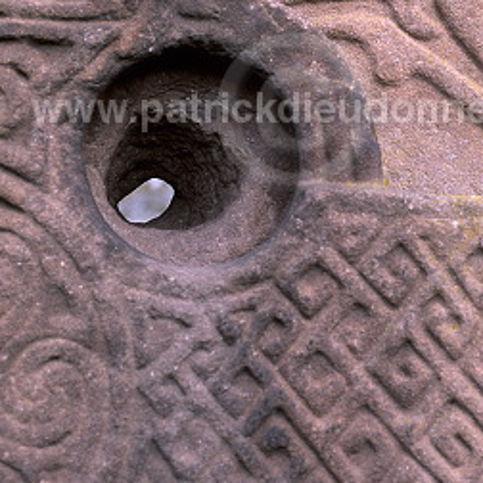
The physical width of the circular hollow in stone located at [192, 156] comes out to 18 centimetres.
The circular hollow in stone located at [192, 156] appears at a camera distance of 137 centimetres.
